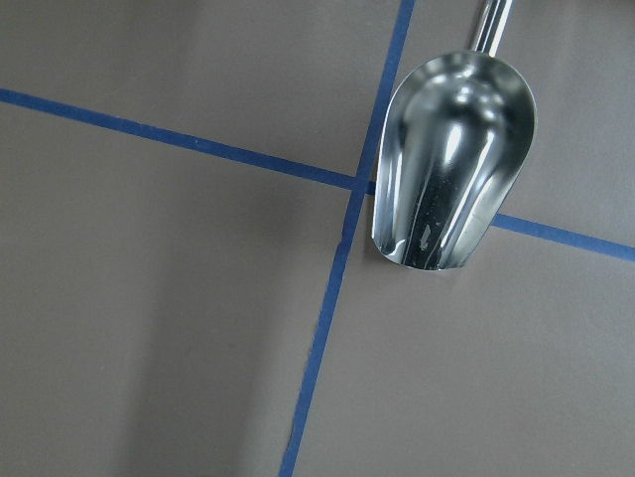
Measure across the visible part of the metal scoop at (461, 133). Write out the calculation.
True span ≈ 9.4 cm
Edges: (386, 114), (528, 151)
Apparent span = sqrt((528 - 386)^2 + (151 - 114)^2) = 147 px
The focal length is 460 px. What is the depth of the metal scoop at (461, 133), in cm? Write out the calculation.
Depth = focal length * true span / apparent span = 460 * 9.4 / 147 = 29.4 cm
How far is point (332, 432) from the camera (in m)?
0.33
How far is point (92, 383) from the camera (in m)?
0.34
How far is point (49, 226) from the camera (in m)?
0.34
